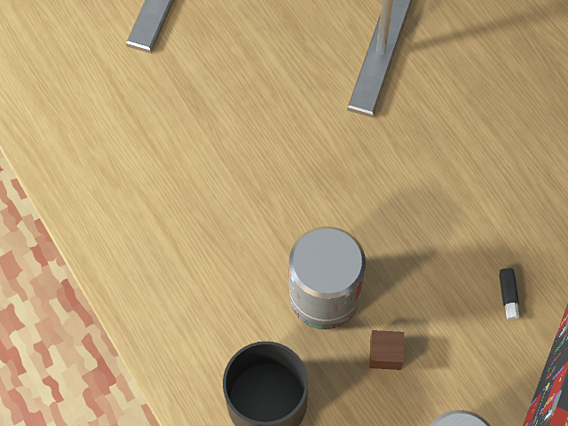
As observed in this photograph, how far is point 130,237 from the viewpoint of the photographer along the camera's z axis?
1.209m

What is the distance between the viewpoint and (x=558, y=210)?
1217 mm

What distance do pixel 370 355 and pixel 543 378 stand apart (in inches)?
6.78

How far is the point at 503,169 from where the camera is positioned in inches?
48.68

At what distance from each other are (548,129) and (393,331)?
30.6cm

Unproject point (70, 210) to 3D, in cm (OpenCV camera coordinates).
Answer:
(-23.1, -0.2, 122.2)

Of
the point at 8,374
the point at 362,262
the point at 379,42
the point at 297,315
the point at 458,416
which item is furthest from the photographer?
the point at 8,374

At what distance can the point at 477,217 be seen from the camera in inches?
47.81

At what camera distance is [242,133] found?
1256mm

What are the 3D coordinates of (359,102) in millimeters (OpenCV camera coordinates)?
(85, -123, 1256)

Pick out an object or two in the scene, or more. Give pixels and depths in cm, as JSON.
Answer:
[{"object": "can", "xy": [326, 277], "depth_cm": 107.3}]

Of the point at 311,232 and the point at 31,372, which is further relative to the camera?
the point at 31,372

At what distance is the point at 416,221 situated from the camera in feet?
3.981

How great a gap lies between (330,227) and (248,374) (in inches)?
6.99

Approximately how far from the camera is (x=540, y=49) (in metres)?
1.294

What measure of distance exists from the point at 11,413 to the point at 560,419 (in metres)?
1.130

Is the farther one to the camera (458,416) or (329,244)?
(329,244)

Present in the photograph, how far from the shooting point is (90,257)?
120.0 cm
